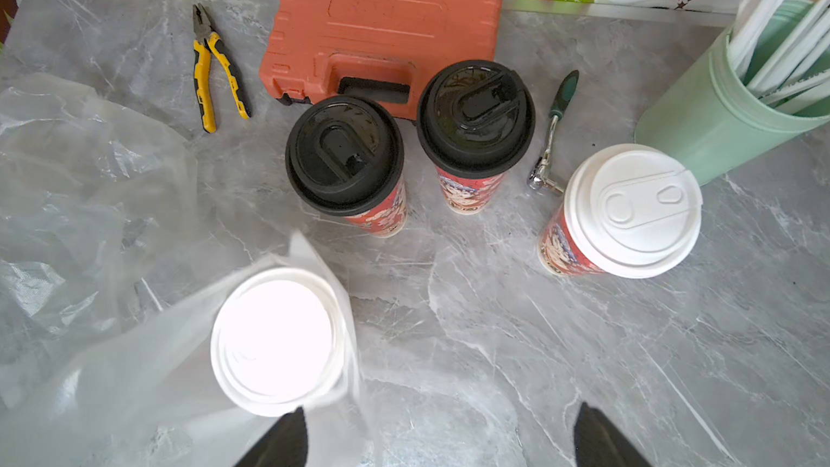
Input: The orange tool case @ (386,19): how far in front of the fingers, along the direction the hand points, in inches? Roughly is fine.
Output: 17in
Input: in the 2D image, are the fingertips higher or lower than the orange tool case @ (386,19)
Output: lower
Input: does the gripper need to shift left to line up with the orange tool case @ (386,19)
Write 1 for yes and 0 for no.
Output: 1
